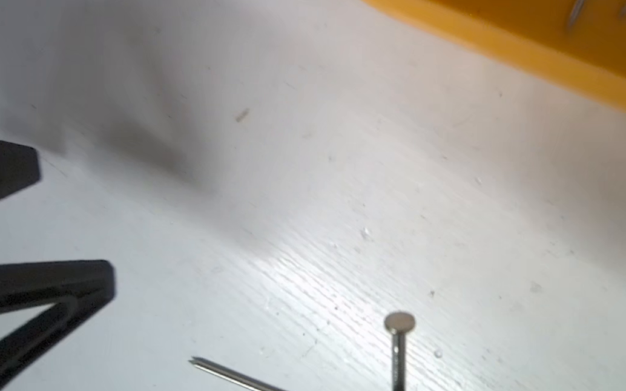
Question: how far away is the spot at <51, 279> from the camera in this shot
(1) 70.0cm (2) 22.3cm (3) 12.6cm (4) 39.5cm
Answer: 3

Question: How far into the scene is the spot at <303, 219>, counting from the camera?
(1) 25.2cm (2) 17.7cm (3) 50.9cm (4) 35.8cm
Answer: 2

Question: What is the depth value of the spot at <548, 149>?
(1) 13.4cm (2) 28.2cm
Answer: 1

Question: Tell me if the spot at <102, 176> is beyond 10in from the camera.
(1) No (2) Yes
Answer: 1

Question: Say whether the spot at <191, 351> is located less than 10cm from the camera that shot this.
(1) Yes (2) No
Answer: 2

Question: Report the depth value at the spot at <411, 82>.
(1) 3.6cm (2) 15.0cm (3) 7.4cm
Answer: 2

